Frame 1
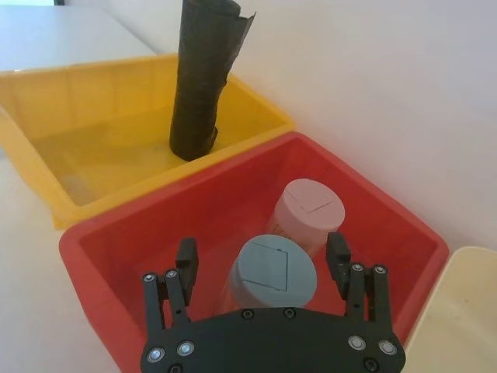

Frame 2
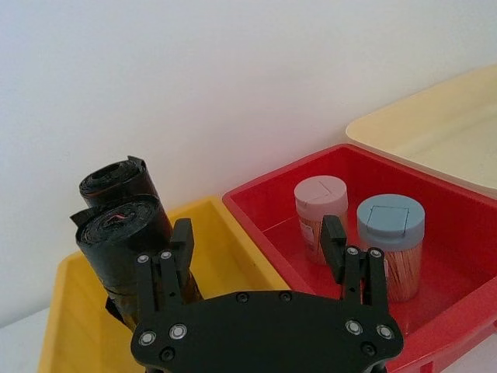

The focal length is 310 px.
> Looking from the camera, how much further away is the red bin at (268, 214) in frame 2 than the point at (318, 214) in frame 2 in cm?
The depth of the red bin at (268, 214) in frame 2 exceeds that of the point at (318, 214) in frame 2 by 10.9 cm.
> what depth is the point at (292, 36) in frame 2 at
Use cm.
The distance between the camera and the point at (292, 36) in frame 2 comes out to 36.5 cm.
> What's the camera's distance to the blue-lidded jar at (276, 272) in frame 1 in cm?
The blue-lidded jar at (276, 272) in frame 1 has a depth from the camera of 17.4 cm.
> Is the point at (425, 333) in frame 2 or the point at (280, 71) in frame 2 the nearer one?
Of the point at (425, 333) in frame 2 and the point at (280, 71) in frame 2, the shallower in depth is the point at (425, 333) in frame 2.
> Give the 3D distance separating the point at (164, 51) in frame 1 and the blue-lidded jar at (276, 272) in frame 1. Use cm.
The actual distance between the point at (164, 51) in frame 1 and the blue-lidded jar at (276, 272) in frame 1 is close to 44.9 cm.
